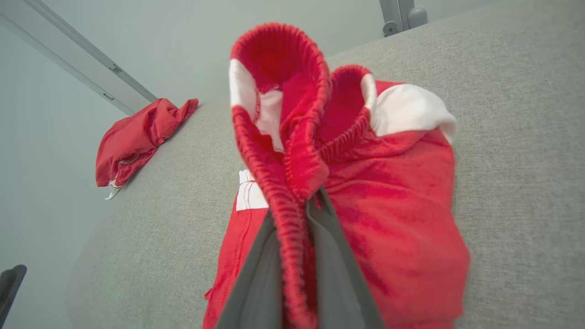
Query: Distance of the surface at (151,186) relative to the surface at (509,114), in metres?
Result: 0.487
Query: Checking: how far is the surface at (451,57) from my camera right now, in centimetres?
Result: 22.4
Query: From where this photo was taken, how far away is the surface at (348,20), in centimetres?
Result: 57.0
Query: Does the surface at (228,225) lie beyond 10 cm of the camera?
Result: Yes.
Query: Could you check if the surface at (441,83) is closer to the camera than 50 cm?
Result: Yes.
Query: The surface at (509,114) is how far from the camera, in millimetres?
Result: 165
